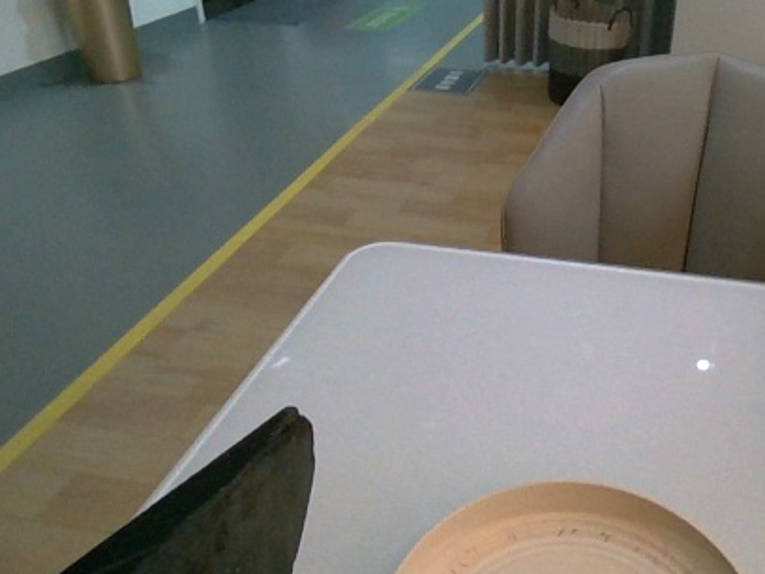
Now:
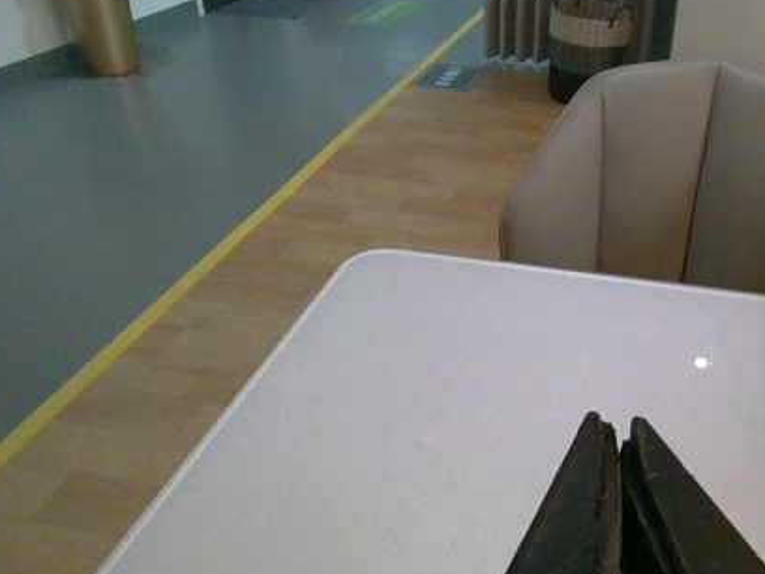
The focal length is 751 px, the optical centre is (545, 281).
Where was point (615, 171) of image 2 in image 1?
[616, 164]
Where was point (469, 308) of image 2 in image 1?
[472, 299]
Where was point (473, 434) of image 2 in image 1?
[477, 419]
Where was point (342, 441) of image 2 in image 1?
[346, 427]
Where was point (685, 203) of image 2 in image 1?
[685, 195]
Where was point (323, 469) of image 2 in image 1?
[328, 454]
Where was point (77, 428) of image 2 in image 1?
[80, 430]
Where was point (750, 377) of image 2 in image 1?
[753, 363]
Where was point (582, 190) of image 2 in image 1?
[583, 183]
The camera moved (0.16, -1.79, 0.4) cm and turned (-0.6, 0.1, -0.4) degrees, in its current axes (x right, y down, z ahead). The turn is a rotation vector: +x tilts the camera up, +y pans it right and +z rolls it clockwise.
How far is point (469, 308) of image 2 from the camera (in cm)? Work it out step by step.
Same point in image 1: (472, 299)
Lens distortion: small
Corrected for the turn = (472, 299) rotated by (0.6, -0.1, 0.4) degrees = (471, 291)
Shift in y = 291 - 308 = -17 px
Pixels from centre = 291 - 281 = 10 px
Depth = (focal length * move down - pixels from centre * move ahead) / shift = (751 * (-1.79) - 10 * 0.4) / (-17) = (-1344.29 - 4) / (-17) = -1348.29 / (-17) = 79.3 cm
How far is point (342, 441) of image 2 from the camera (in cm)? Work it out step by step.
Same point in image 1: (346, 427)
Lens distortion: small
Corrected for the turn = (346, 427) rotated by (0.6, -0.1, 0.4) degrees = (344, 418)
Shift in y = 418 - 441 = -23 px
Pixels from centre = 418 - 281 = 137 px
Depth = (focal length * move down - pixels from centre * move ahead) / shift = (751 * (-1.79) - 137 * 0.4) / (-23) = (-1344.29 - 54.8) / (-23) = -1399.09 / (-23) = 60.8 cm
